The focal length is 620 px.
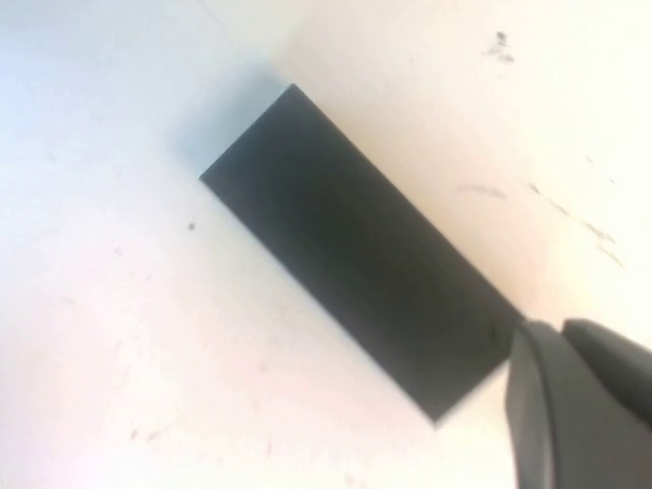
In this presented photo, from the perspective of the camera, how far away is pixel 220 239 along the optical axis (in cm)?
36.7

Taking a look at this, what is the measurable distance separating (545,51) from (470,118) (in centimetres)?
5.2

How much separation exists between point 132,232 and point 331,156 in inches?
5.50

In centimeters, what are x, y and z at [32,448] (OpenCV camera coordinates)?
(-18.0, 11.8, 38.5)

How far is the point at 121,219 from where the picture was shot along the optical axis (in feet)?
1.241

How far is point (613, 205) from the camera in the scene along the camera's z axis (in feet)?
1.082

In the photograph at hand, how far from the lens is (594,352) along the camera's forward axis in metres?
0.105

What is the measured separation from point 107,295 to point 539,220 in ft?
0.838

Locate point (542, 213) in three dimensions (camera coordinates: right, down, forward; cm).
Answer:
(11.8, -2.4, 33.5)

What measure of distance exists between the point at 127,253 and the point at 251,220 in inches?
3.91

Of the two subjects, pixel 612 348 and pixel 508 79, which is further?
pixel 508 79

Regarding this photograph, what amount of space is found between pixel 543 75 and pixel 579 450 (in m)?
0.299

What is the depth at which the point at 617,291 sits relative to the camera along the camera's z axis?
33.0cm

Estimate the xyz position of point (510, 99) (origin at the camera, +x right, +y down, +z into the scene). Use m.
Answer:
(0.101, -0.086, 0.338)

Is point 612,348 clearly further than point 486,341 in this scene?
No

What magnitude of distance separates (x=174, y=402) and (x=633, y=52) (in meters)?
0.321

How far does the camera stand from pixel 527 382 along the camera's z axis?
0.110 meters

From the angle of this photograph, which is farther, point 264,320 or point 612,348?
point 264,320

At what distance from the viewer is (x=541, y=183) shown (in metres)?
0.335

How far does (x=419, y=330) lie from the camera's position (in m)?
0.314

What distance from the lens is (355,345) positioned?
0.352 meters
